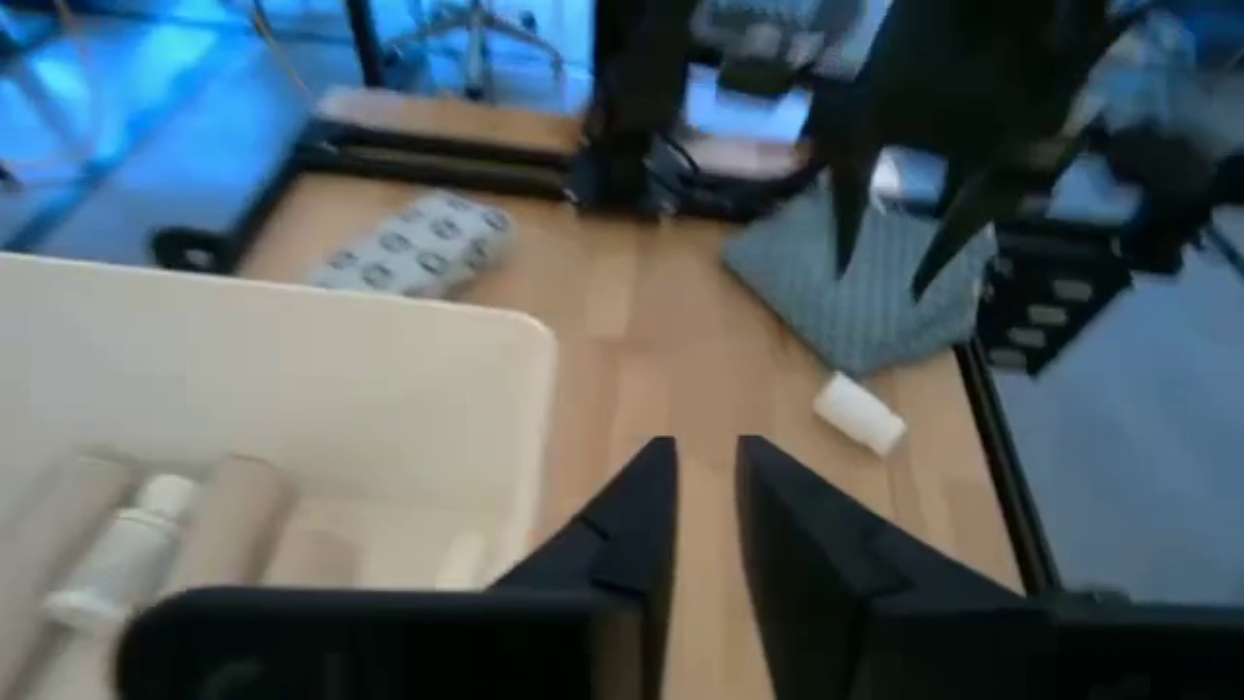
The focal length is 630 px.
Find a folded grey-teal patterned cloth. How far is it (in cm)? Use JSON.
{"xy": [875, 282], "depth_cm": 61.9}
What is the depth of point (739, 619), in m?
0.453
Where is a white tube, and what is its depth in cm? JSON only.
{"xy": [123, 555], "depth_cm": 39.0}
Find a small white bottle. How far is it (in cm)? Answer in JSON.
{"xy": [858, 413], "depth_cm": 53.7}
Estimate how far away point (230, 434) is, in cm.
41.4
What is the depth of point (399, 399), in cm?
37.0
